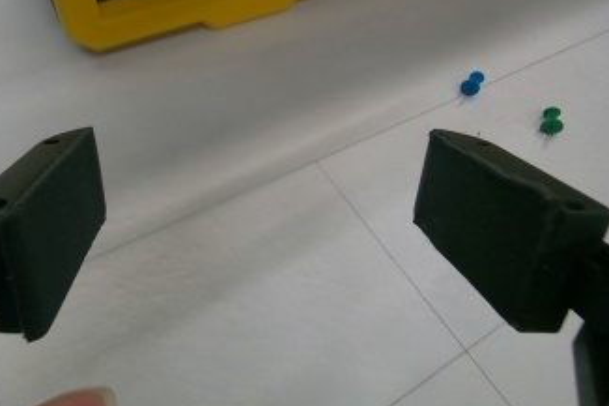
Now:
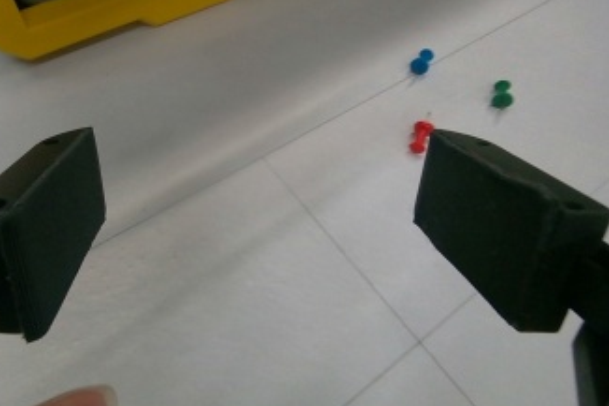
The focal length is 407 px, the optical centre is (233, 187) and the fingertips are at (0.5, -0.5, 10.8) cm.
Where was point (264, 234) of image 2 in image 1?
[314, 234]
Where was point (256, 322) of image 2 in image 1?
[306, 317]
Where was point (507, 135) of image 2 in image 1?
[555, 160]
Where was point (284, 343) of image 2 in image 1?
[334, 339]
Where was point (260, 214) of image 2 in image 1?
[311, 214]
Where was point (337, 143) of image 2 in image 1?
[387, 153]
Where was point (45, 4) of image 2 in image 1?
out of view
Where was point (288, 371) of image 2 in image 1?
[337, 367]
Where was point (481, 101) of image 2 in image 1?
[530, 126]
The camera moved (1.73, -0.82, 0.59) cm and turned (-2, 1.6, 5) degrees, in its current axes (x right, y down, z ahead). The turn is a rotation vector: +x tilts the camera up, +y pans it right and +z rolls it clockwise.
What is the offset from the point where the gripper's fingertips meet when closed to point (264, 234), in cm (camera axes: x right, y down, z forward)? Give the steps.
Match in image 1: (314, 234)
Lens distortion: small
Without the rotation = (314, 234) rotated by (2, -1.6, -5) degrees = (305, 213)
Disparity in x = 305 - 264 = 41 px
Pixels from centre = 305 - 233 = 72 px
Depth = (focal length * move right - pixels from centre * move ahead) / disparity = (407 * 1.73 - 72 * 0.59) / 41 = (704.11 - 42.48) / 41 = 661.63 / 41 = 16.1 cm
Right of the camera = (x - centre x) * depth / focal length = (264 - 233) * 16.1 / 407 = 1.2 cm
Down from the camera = (y - centre y) * depth / focal length = (234 - 187) * 16.1 / 407 = 1.9 cm
Offset = (right, down, depth) - fingertips = (1.2, 1.9, 16.1) - (0.5, -0.5, 10.8) = (0.7, 2.4, 5.3) cm
Between the fingers? no
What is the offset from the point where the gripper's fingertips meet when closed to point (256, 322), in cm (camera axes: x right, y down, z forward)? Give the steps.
Match in image 1: (306, 317)
Lens distortion: small
Without the rotation = (306, 317) rotated by (2, -1.6, -5) degrees = (304, 295)
Disparity in x = 304 - 256 = 48 px
Pixels from centre = 304 - 233 = 71 px
Depth = (focal length * move right - pixels from centre * move ahead) / disparity = (407 * 1.73 - 71 * 0.59) / 48 = (704.11 - 41.89) / 48 = 662.22 / 48 = 13.8 cm
Right of the camera = (x - centre x) * depth / focal length = (256 - 233) * 13.8 / 407 = 0.8 cm
Down from the camera = (y - centre y) * depth / focal length = (322 - 187) * 13.8 / 407 = 4.6 cm
Offset = (right, down, depth) - fingertips = (0.8, 4.6, 13.8) - (0.5, -0.5, 10.8) = (0.3, 5.1, 3.0) cm
Between the fingers? no
